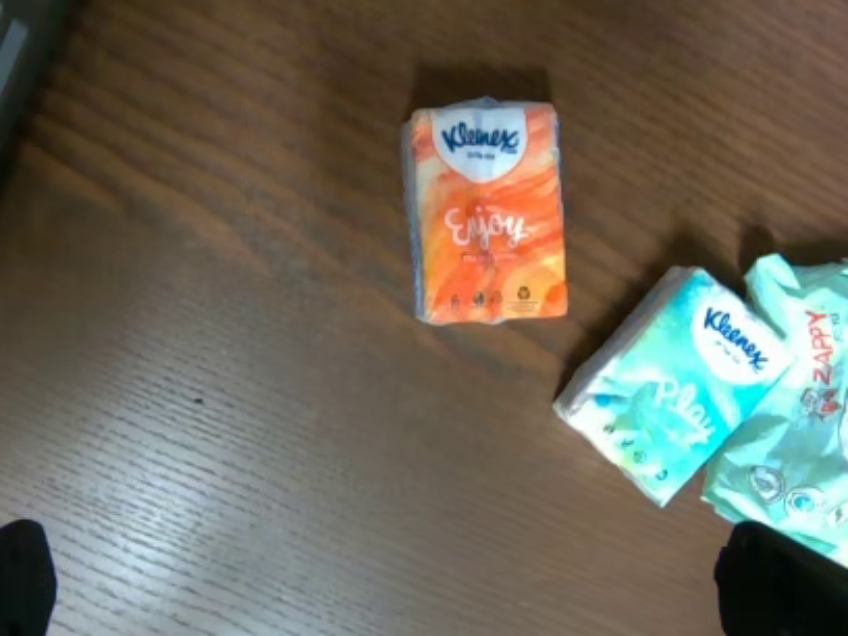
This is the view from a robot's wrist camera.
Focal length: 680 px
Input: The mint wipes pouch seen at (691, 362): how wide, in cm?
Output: 7.2
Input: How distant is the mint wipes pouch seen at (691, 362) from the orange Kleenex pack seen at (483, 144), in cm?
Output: 10.6
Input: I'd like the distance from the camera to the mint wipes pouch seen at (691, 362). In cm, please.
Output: 23.8
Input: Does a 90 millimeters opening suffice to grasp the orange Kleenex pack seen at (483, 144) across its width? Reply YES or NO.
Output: YES
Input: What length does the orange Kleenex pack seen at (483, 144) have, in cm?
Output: 7.5
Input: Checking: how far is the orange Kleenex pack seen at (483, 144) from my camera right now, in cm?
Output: 23.0
